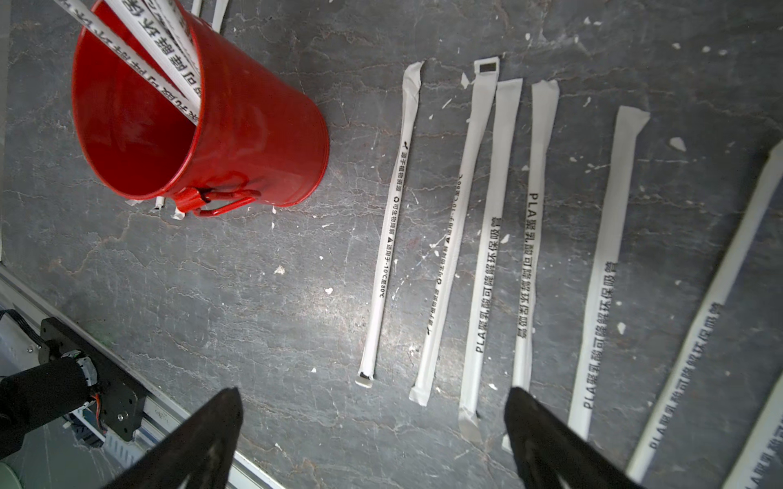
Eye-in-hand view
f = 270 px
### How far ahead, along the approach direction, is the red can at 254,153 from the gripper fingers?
The red can at 254,153 is 3.8 inches ahead.

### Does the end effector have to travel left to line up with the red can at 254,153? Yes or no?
yes

